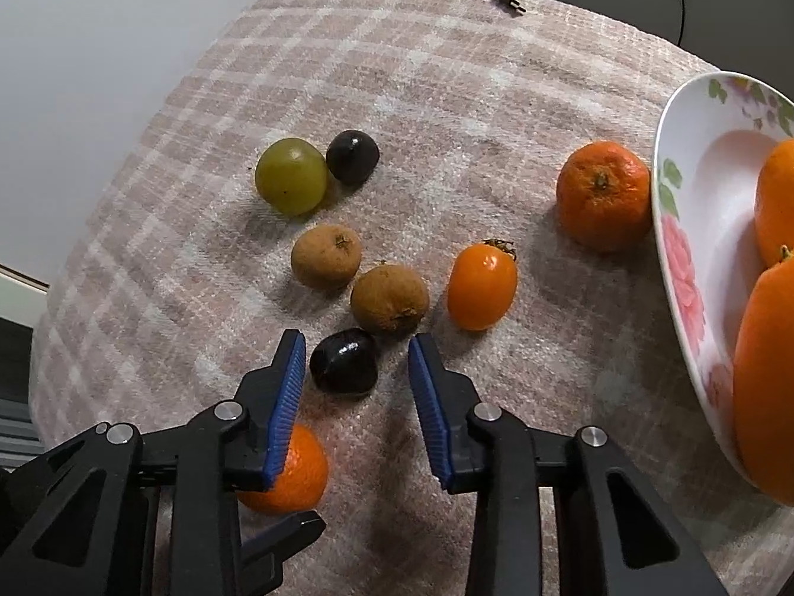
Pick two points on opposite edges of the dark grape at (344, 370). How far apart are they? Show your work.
Physical size ~ 2.3 cm
Opposite edges: (344, 330), (344, 396)
Size in the image = 396 - 330 = 66 px
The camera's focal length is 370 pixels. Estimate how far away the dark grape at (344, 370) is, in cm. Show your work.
Distance = focal length * physical size / size in the image = 370 * 2.3 / 66 = 12.9 cm
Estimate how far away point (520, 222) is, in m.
0.133
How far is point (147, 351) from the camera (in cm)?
16.6
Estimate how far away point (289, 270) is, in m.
0.159
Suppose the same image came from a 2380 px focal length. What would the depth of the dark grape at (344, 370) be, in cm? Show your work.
Distance = focal length * physical size / size in the image = 2380 * 2.3 / 66 = 82.9 cm
